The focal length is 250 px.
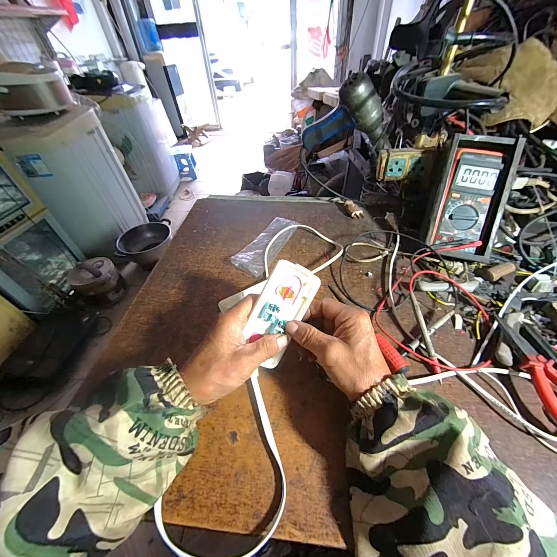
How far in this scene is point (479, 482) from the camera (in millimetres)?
185

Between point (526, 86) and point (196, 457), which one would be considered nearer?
point (196, 457)

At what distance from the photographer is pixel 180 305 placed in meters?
0.410

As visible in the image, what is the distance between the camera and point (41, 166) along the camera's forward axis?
1197 millimetres

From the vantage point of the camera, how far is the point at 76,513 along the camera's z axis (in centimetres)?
19.9

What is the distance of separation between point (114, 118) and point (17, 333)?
4.689ft

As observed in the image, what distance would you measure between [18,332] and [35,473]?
137.4cm

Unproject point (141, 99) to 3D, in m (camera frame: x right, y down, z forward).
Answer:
(-1.115, -1.460, 2.050)

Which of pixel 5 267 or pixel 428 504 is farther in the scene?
pixel 5 267

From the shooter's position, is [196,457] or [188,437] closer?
[188,437]

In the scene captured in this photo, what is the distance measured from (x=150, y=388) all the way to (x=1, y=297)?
1365 millimetres

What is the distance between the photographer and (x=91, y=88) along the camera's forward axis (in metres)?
1.698

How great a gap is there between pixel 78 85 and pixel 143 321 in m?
2.172

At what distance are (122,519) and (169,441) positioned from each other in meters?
0.064

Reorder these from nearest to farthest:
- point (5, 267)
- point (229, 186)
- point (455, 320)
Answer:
point (455, 320), point (5, 267), point (229, 186)

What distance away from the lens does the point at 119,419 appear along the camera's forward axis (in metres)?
0.210

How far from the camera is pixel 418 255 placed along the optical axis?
44.8 centimetres

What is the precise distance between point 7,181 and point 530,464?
182.1cm

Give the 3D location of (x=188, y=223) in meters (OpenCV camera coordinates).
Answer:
(-0.205, -0.125, 0.569)

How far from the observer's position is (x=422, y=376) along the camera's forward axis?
33.0 cm

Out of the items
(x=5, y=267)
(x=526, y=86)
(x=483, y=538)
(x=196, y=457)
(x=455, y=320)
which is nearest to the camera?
(x=483, y=538)

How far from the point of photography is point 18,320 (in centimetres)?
115.0

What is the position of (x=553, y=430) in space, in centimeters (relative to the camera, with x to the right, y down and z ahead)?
(31.5, 17.4, 28.7)
